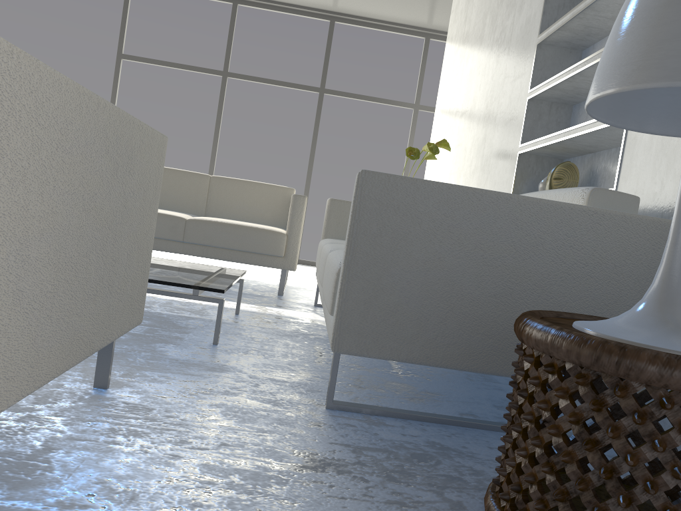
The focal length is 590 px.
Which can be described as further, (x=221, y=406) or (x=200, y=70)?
(x=200, y=70)

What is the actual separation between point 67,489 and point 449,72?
426 cm

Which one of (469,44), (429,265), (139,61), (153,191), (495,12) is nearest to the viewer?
(153,191)

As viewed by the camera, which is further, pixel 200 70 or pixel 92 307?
pixel 200 70

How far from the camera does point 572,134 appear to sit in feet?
7.17

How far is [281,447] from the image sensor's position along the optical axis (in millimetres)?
1171

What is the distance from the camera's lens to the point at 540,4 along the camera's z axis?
275cm

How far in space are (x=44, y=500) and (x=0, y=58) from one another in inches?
23.9

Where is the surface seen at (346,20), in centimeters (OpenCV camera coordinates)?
(6, -231, 582)

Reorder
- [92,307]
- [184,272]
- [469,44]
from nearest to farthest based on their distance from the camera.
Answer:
[92,307] < [184,272] < [469,44]

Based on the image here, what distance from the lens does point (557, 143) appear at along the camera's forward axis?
7.81 feet

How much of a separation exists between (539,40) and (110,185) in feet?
7.50

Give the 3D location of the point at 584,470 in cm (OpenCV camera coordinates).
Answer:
(48, 42, 117)

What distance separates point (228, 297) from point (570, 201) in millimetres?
1920

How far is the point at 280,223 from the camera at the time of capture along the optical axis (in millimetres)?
3962

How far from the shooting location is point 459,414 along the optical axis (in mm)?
1591

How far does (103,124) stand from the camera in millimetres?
925

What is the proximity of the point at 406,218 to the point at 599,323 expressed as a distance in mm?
536

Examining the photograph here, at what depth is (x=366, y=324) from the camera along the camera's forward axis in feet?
4.58

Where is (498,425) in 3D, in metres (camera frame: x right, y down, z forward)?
(0.40, 0.43, 1.49)

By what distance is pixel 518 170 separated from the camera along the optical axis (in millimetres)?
2736

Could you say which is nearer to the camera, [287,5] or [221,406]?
[221,406]

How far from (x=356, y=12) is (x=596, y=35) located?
360 centimetres
